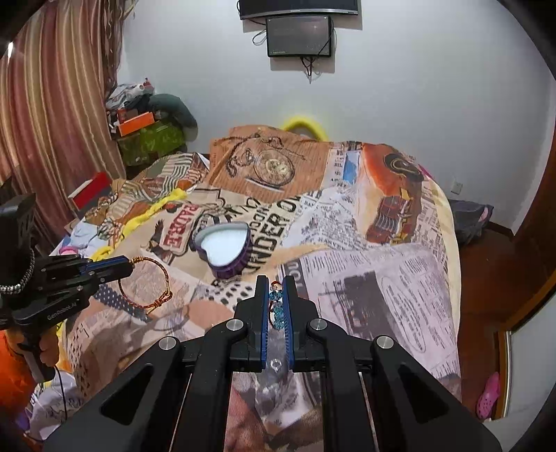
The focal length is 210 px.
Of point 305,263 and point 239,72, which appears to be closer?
point 305,263

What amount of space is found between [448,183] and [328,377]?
1.726 m

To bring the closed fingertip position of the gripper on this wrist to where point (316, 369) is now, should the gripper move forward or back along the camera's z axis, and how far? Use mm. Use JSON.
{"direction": "back", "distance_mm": 63}

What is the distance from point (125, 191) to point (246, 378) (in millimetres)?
1050

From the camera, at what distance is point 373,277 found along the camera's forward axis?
28.7 centimetres

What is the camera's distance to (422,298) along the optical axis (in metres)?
0.248

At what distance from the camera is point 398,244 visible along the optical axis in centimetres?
36.6

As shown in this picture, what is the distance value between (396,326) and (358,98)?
132.6cm

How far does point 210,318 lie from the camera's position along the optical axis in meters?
0.240

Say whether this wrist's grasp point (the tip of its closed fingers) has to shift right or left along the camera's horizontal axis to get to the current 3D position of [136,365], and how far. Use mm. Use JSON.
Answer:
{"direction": "left", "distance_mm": 47}

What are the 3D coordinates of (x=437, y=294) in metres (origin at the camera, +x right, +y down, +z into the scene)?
(0.261, 0.101, 0.251)

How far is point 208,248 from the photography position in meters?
0.354

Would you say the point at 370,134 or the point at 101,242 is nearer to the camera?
the point at 101,242

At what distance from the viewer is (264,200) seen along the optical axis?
1.950 feet

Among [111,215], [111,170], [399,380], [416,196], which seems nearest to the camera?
[399,380]

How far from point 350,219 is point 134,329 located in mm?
445

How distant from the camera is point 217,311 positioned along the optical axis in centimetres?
24.7

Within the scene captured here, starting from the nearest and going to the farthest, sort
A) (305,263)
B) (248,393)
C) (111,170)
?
(248,393) → (305,263) → (111,170)

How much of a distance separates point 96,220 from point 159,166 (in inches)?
20.21

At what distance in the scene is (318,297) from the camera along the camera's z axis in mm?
265

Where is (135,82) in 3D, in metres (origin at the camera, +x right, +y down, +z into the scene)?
(-1.313, -1.423, 1.393)

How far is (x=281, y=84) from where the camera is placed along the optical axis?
46.48 inches

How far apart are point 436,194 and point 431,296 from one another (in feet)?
1.327

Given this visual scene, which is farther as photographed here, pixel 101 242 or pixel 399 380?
pixel 101 242

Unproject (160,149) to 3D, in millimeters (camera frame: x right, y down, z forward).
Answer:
(-882, -640, 1465)

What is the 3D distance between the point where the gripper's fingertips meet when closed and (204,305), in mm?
165

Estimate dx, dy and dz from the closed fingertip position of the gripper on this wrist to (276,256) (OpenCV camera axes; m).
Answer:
(0.007, 0.007, 0.221)
